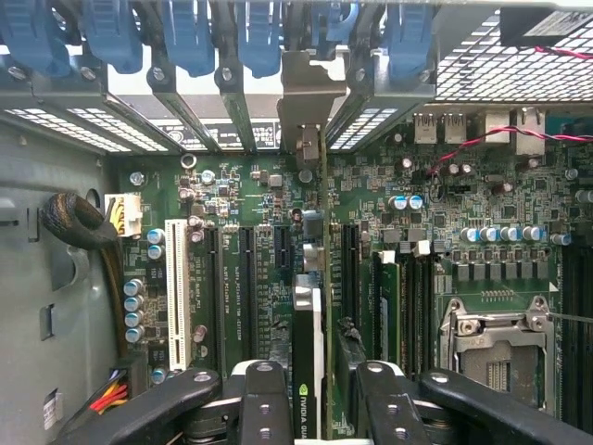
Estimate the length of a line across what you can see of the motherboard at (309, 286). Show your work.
Physical span ≈ 27.3 cm
Opposite edges: (124, 304), (561, 262)
Span in pixels = sqrt((561 - 124)^2 + (304 - 262)^2) = 439 px
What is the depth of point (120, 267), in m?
0.213
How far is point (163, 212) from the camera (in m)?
0.217
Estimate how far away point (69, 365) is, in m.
0.173
